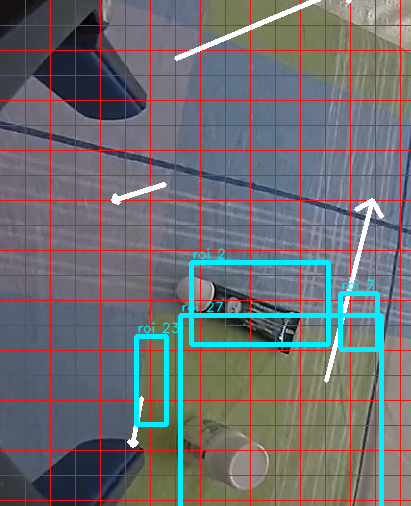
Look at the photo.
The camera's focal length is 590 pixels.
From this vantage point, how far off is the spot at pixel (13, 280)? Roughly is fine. 25 cm
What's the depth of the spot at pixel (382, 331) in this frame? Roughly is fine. 38 cm
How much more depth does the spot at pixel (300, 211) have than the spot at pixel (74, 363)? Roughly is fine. 7 cm
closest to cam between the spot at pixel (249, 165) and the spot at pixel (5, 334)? the spot at pixel (5, 334)
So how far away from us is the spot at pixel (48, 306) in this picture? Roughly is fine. 26 cm
